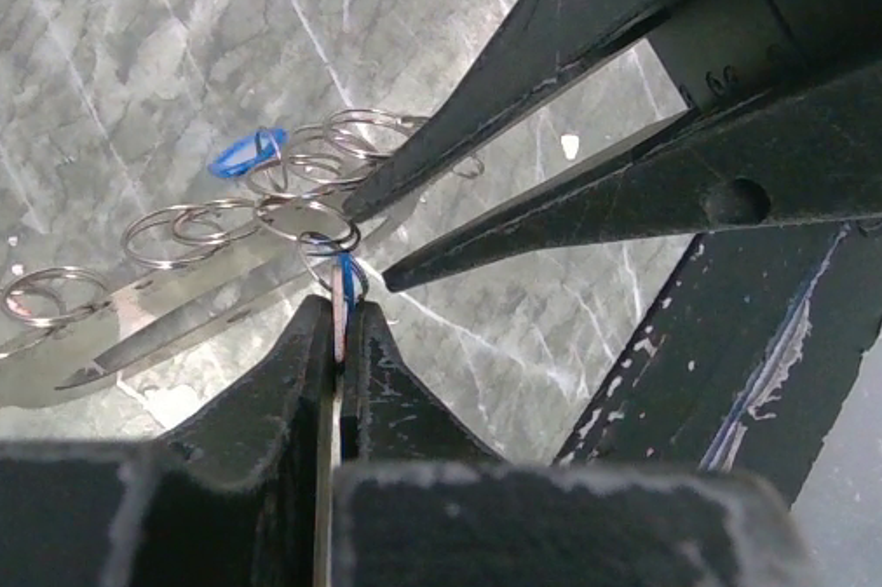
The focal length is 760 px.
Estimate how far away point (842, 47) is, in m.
0.097
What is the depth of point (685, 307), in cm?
31.8
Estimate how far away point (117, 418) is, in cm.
23.0
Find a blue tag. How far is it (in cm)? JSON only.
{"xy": [258, 145], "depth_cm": 24.8}
